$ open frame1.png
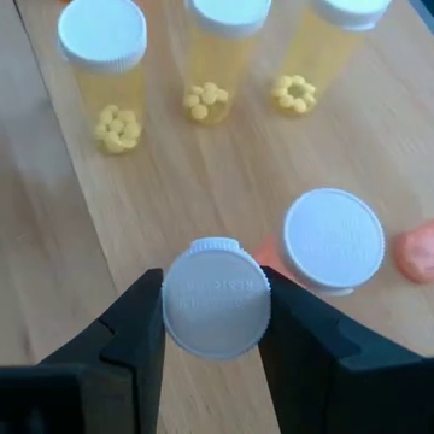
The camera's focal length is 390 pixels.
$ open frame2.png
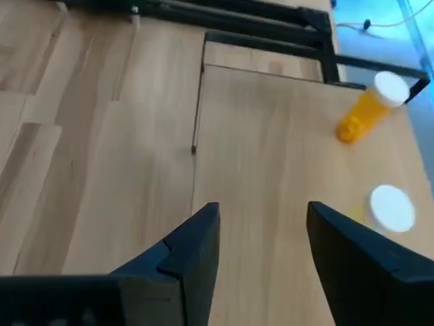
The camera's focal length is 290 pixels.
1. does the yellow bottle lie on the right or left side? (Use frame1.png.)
left
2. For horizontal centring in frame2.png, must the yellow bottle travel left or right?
left
